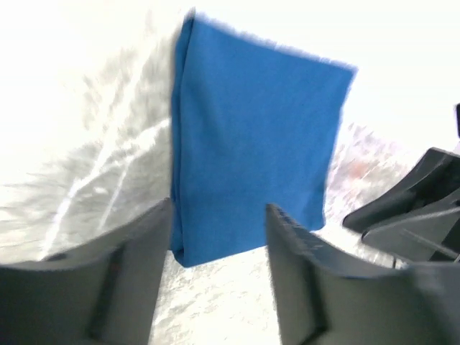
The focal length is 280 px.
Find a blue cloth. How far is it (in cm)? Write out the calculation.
Pixel: (256, 108)
Opposite edges: (225, 256), (267, 48)
Apparent size = √((267 - 225)² + (256 - 48)²) = 212 px
Physical size ≈ 20.6 cm
Distance from the camera = focal length × physical size / apparent size = 280 × 20.6 / 212 = 27.2 cm
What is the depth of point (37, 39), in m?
0.178
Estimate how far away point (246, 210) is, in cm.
27.8
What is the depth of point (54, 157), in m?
0.193
